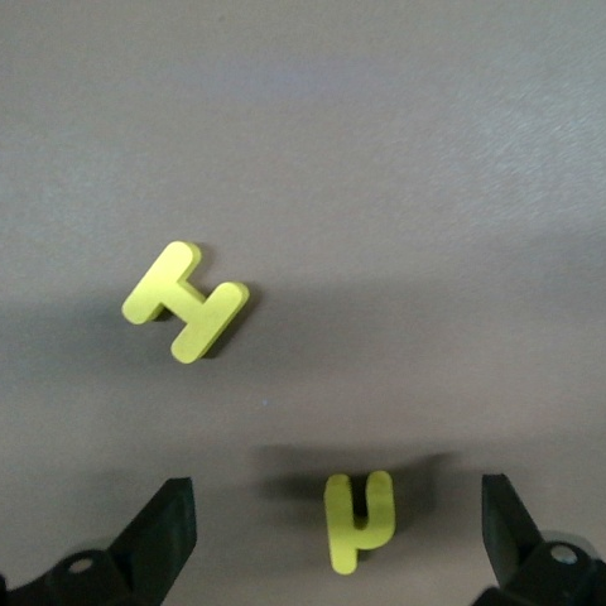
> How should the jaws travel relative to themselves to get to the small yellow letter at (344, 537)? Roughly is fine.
right 0.00 metres, down 0.02 metres, back 0.00 metres
